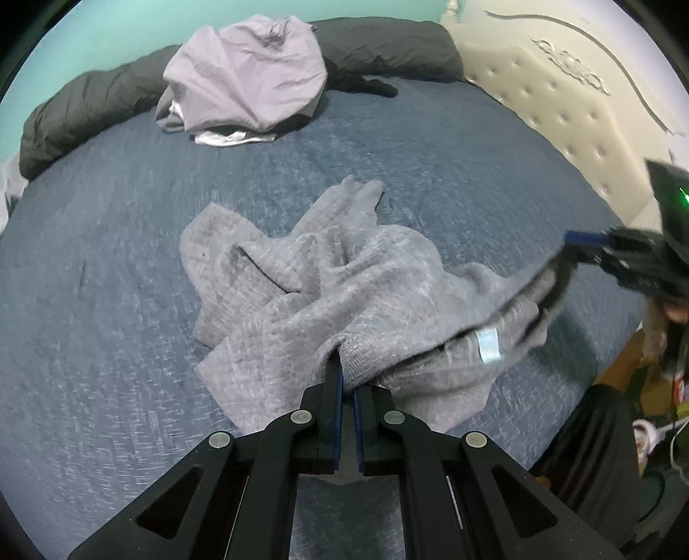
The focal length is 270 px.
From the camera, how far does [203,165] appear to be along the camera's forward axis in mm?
397

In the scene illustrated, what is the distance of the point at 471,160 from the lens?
0.539 meters

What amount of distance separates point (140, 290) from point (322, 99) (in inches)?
25.72

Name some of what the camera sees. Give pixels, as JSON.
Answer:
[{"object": "blue bed", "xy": [108, 267]}, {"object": "grey sweater", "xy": [327, 276]}]

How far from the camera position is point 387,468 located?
0.070 meters

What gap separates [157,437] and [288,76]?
0.702 meters

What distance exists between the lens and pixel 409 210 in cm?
40.9

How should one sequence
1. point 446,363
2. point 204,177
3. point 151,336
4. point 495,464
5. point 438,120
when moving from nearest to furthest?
point 495,464 < point 446,363 < point 151,336 < point 204,177 < point 438,120

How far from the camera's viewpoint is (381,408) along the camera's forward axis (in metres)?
0.094

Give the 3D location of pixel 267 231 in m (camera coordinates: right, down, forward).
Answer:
(-0.109, -0.083, 0.342)

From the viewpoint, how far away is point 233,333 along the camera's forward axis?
220 mm

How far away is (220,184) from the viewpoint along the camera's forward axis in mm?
377

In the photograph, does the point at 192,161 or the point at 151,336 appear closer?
the point at 151,336

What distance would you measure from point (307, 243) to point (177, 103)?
50.9 cm

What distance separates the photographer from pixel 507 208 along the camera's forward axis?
47.3cm

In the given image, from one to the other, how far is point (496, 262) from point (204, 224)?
44.0 cm

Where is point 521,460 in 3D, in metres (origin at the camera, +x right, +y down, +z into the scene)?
(0.220, 0.213, 0.228)

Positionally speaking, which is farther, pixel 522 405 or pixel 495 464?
pixel 522 405
